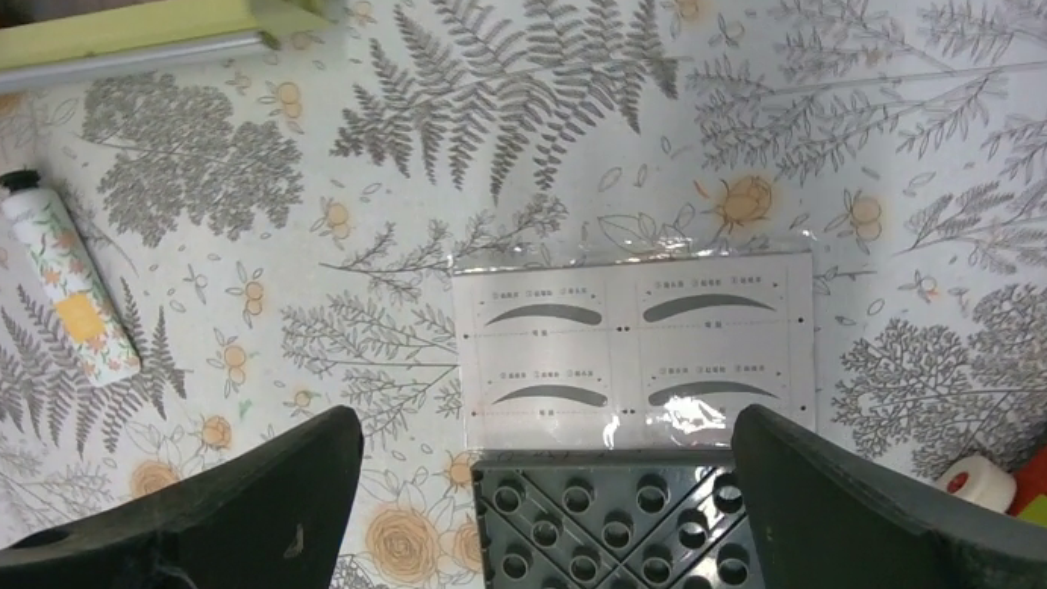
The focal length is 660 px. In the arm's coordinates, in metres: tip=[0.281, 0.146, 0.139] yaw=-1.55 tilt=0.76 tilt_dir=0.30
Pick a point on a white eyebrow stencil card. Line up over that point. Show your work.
White eyebrow stencil card: at (621, 355)
Going straight down, the gripper lands at: (633, 336)
Offset right in the picture ≈ -0.004 m
Offset up in the picture ≈ -0.008 m
Picture right, in the arm's axes = (cos(yaw), sin(yaw)) = (cos(-1.55), sin(-1.55)) = (0.021, -1.000)
Picture up, in the arm's axes = (-sin(yaw), cos(yaw)) = (1.000, 0.021)
Move = offset right * picture right + offset up * picture up = -0.004 * (0.021, -1.000) + (-0.008) * (1.000, 0.021) = (-0.008, 0.004) m
Target = tip + move = (0.281, 0.146) + (-0.008, 0.004) = (0.273, 0.150) m
Distance to move = sqrt((-0.008)^2 + 0.004^2) = 0.009 m
Lined up before moving (within 0.02 m)? 0.009 < 0.02, so yes
